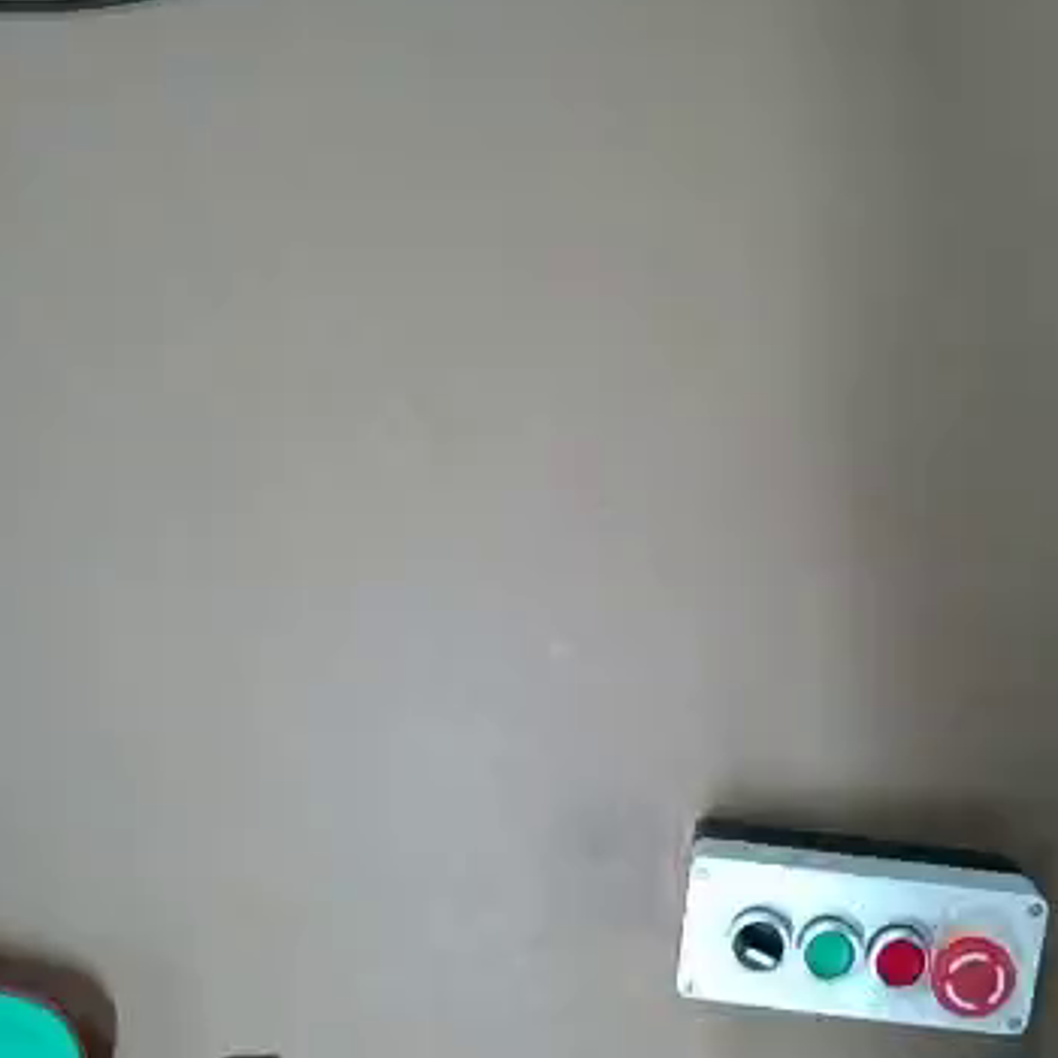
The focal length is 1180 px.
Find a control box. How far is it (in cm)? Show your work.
Position in the image: (799, 923)
Edges: (687, 909), (1042, 950)
Size in the image = sqrt((1042 - 687)^2 + (950 - 909)^2) = 357 px
True size: about 16.9 cm
Distance = focal length * true size / size in the image = 1180 * 16.9 / 357 = 55.9 cm
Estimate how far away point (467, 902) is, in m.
0.63
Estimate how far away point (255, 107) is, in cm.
55.9
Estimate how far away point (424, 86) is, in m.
0.56
